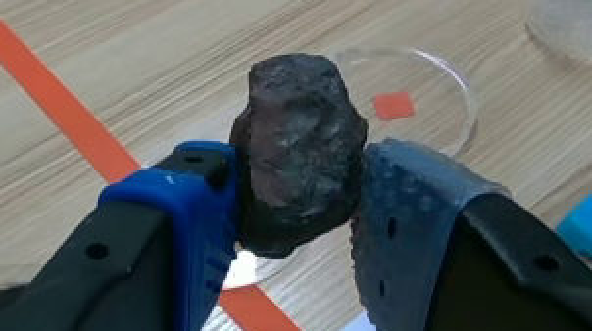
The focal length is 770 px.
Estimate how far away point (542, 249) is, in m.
0.102
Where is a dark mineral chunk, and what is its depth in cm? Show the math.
Position in the image: (296, 136)
Opposite edges: (240, 155), (361, 155)
Size in pixels = 361 - 240 = 121 px
Actual size ≈ 2.3 cm
Distance = focal length · actual size / size in pixels = 770 · 2.3 / 121 = 14.6 cm
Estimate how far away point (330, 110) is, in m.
0.138
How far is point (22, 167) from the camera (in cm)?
40.1
